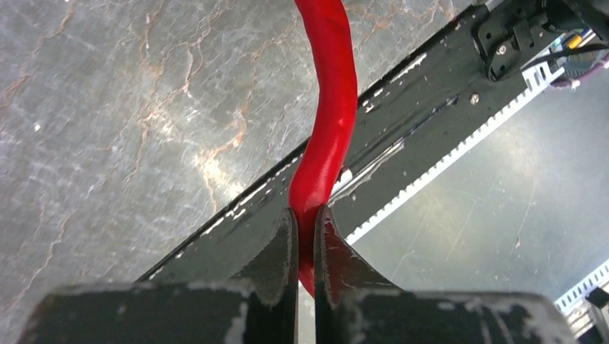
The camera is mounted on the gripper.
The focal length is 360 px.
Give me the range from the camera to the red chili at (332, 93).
136mm
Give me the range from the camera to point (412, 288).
454mm
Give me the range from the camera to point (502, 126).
403mm
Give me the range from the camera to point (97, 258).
347mm
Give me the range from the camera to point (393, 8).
328mm
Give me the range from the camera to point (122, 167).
322mm
